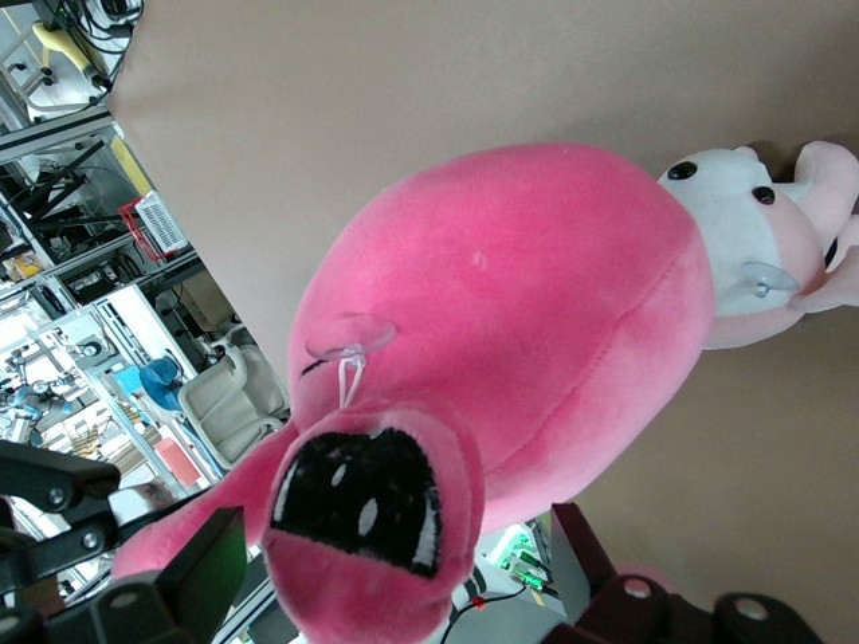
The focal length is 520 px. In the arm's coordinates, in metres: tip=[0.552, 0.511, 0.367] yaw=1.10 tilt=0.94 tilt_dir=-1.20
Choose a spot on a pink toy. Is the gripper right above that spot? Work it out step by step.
Pink toy: pixel (505, 315)
Where the gripper would land: (763, 139)
Gap right in the image ≈ -0.004 m
Gap up in the image ≈ 0.043 m, ignoring height (the point only appears below the landing spot because of the viewpoint)
Image right, in the arm's axes = (cos(yaw), sin(yaw)) = (cos(1.10), sin(1.10)) = (0.454, 0.891)
Image up, in the arm's axes = (-sin(yaw), cos(yaw)) = (-0.891, 0.454)
Move = gap right * image right + gap up * image up = -0.004 * (0.454, 0.891) + 0.043 * (-0.891, 0.454) = (-0.040, 0.016) m
Goal = tip + move = (0.552, 0.511) + (-0.040, 0.016) = (0.512, 0.527) m
Distance to move = sqrt((-0.040)^2 + 0.016^2) = 0.043 m
Lined up (within 0.02 m)? 0.043 >= 0.02, so no
